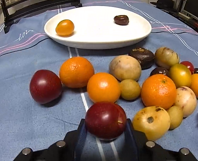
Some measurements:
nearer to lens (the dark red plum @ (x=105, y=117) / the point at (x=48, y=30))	dark red plum @ (x=105, y=117)
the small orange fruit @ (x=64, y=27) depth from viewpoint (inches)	9.1
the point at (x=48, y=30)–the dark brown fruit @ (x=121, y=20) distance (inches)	7.2
